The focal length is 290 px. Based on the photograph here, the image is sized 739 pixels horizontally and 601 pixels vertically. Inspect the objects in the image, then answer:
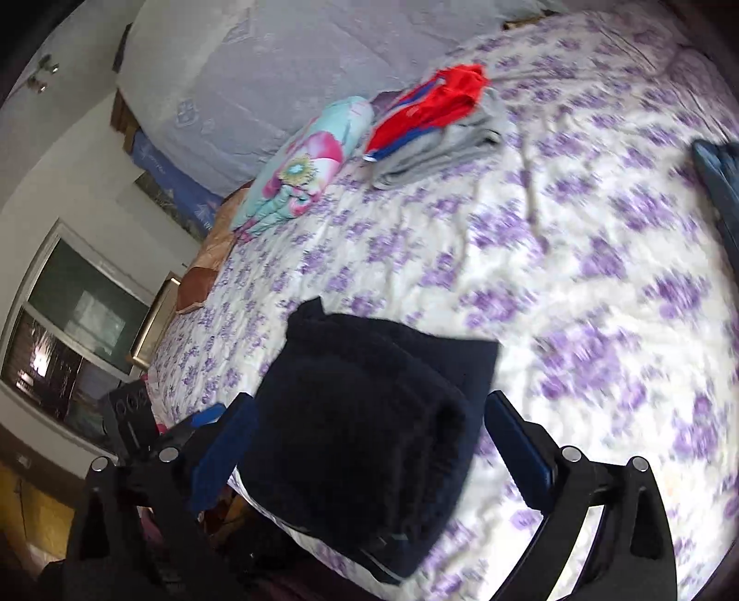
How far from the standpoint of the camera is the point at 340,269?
0.411 meters

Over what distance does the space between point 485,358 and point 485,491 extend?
0.094 m

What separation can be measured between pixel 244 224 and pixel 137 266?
1.288m

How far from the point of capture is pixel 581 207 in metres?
0.208

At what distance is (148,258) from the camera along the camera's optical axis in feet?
4.715

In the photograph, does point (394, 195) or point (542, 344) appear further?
point (394, 195)

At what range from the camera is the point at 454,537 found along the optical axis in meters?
0.142

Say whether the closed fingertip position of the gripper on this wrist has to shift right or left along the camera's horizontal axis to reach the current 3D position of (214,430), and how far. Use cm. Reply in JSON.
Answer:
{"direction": "left", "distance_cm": 5.2}

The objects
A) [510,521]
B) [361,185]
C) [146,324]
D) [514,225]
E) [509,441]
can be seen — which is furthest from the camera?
[146,324]

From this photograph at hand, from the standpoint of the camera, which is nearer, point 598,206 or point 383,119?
point 598,206

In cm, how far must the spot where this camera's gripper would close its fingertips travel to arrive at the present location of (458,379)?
8.7

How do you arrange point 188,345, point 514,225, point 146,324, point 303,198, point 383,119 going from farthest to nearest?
point 146,324 > point 188,345 > point 303,198 > point 383,119 > point 514,225

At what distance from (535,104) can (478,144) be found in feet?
0.553

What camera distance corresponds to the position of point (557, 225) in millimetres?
221

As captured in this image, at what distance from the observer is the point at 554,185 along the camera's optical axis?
0.241m

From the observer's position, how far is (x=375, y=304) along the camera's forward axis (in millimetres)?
321

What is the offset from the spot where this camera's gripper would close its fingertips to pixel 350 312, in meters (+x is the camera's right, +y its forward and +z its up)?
(-0.027, 0.214, 0.039)

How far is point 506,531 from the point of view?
0.126 m

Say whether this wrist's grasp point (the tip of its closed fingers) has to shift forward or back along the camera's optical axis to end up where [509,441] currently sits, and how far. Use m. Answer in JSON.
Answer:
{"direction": "back", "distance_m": 0.045}

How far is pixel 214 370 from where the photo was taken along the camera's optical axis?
19.85 inches

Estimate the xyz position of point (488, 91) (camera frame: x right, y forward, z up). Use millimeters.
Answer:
(193, 331, 367)

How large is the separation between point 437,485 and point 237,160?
1.288m

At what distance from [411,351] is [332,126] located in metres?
0.673

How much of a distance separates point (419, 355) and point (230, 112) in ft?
3.645

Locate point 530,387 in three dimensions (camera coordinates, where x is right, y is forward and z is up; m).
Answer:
(0.111, 0.172, -0.051)

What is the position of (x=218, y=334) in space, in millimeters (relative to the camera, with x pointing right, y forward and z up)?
(-348, 579, -45)

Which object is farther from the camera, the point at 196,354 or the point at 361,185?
the point at 196,354
